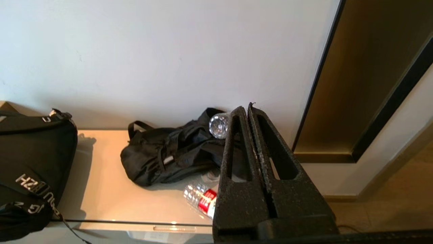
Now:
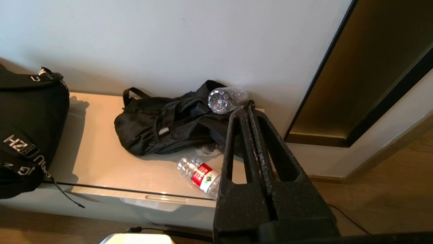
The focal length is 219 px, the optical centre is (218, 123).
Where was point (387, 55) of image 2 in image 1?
[375, 69]
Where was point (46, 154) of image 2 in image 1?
[55, 191]
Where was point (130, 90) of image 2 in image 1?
[135, 123]
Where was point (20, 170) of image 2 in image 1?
[30, 208]
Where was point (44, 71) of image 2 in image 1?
[54, 112]
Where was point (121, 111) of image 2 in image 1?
[127, 144]
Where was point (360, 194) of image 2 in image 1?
[377, 212]
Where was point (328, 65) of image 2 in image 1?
[321, 83]
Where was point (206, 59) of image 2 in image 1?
[205, 88]
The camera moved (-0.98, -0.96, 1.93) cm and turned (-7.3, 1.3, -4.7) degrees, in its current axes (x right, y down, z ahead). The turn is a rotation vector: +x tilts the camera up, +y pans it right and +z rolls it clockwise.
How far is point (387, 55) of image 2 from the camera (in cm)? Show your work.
Match in image 1: (375, 69)
Lens distortion: small
Without the rotation = (375, 69) rotated by (7.3, -1.3, 4.7) degrees = (378, 53)
Parallax in x = 378 - 387 = -9 px, too small to triangulate
Depth by eye ≈ 58.8 cm
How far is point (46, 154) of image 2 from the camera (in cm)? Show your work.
Match in image 1: (55, 191)
Lens distortion: small
Without the rotation = (55, 191) rotated by (7.3, -1.3, 4.7) degrees = (48, 149)
Parallax in y = 149 - 154 = -5 px, too small to triangulate
Depth by eye ≈ 56.0 cm
